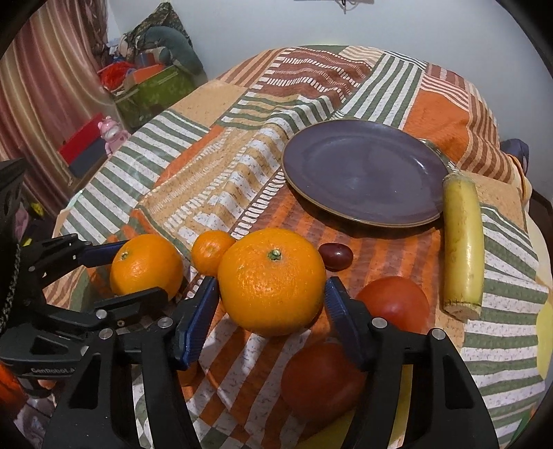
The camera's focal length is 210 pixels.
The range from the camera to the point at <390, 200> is 6.5 in.
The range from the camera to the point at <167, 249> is 5.5 in.
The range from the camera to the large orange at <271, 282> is 3.9 in.
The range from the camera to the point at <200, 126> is 12.3 in.
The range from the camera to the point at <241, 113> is 12.3 in.
